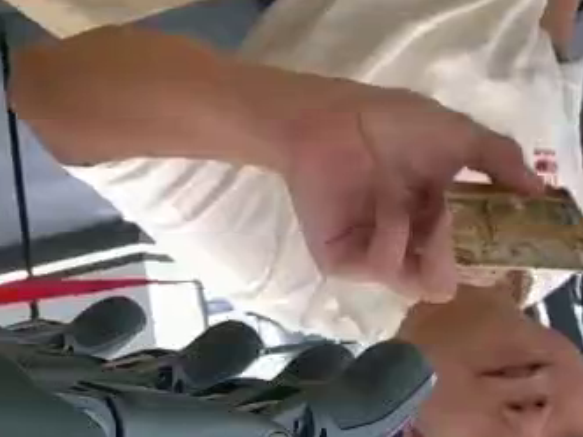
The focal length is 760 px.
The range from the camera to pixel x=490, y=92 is 76.2 cm.
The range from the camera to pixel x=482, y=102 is 75.9 cm.
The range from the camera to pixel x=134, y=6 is 64.8 cm.
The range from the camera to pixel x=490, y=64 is 76.3 cm.
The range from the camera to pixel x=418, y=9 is 72.8 cm.
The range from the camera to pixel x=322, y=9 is 73.2 cm.
